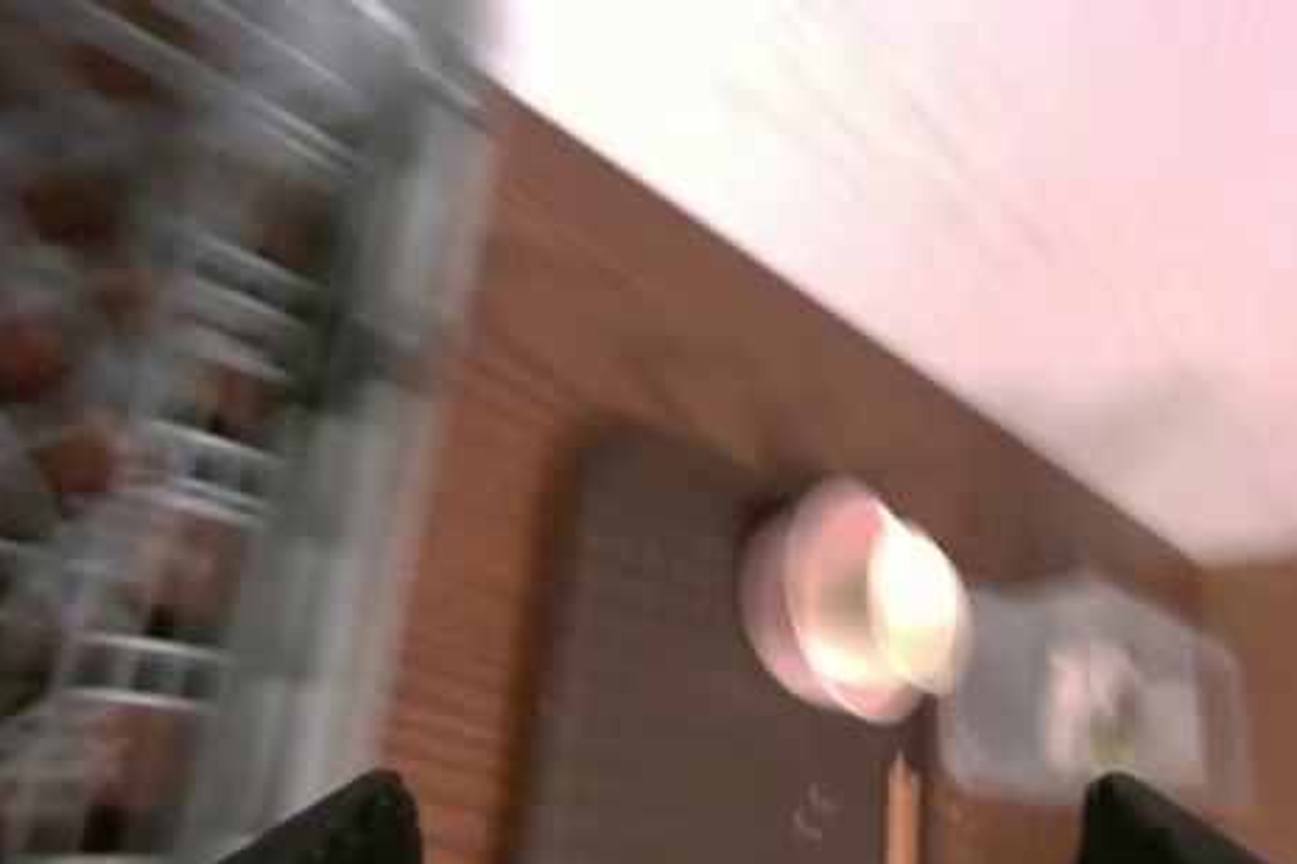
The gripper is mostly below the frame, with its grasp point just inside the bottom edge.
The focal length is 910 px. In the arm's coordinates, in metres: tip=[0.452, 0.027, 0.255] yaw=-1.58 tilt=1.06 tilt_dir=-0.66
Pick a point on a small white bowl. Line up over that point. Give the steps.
Small white bowl: at (851, 594)
Where the gripper would land: (80, 796)
Gap right in the image ≈ 0.285 m
Gap up in the image ≈ 0.098 m
Image right, in the arm's axes = (cos(yaw), sin(yaw)) = (cos(-1.58), sin(-1.58)) = (-0.009, -1.000)
Image up, in the arm's axes = (-sin(yaw), cos(yaw)) = (1.000, -0.009)
Move = gap right × image right + gap up × image up = 0.285 × (-0.009, -1.000) + 0.098 × (1.000, -0.009) = (0.095, -0.286) m
New position = tip + move = (0.452, 0.027) + (0.095, -0.286) = (0.547, -0.259) m
Length of the move = √(0.095² + (-0.286)²) = 0.301 m
Lined up already (within 0.02 m)? 0.301 ≥ 0.02, so no
